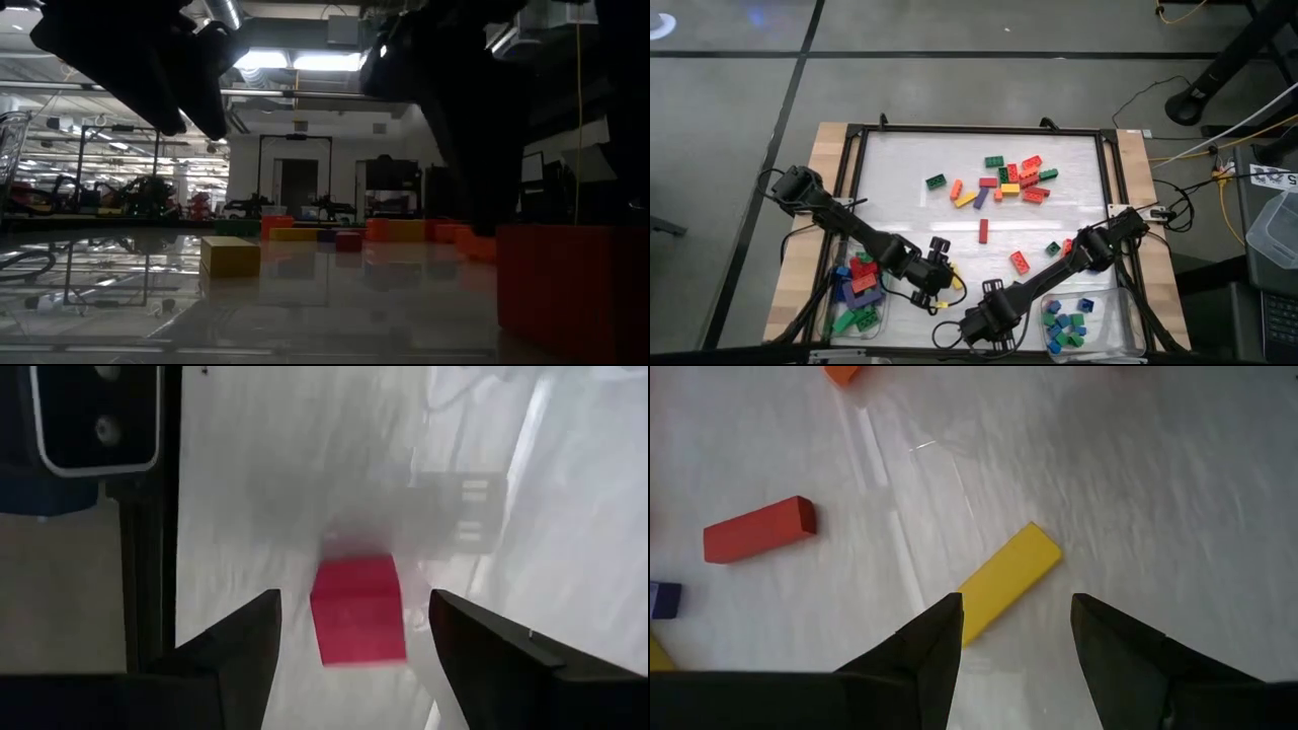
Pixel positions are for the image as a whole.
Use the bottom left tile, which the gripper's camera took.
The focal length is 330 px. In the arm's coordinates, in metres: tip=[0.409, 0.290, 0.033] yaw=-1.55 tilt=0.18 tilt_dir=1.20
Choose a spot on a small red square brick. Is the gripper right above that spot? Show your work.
Small red square brick: pixel (356, 609)
Where the gripper would land: (355, 604)
Offset right in the image ≈ 0.000 m
Offset up in the image ≈ -0.001 m
Image right, in the arm's axes = (cos(yaw), sin(yaw)) = (cos(-1.55), sin(-1.55)) = (0.021, -1.000)
Image up, in the arm's axes = (-sin(yaw), cos(yaw)) = (1.000, 0.021)
Move = offset right · image right + offset up · image up = 0.000 · (0.021, -1.000) + (-0.001) · (1.000, 0.021) = (-0.001, 0.000) m
Goal = tip + move = (0.409, 0.290) + (-0.001, 0.000) = (0.408, 0.290) m
Distance to move = √((-0.001)² + 0.000²) = 0.001 m
Lined up (within 0.02 m)? 0.001 < 0.02, so yes
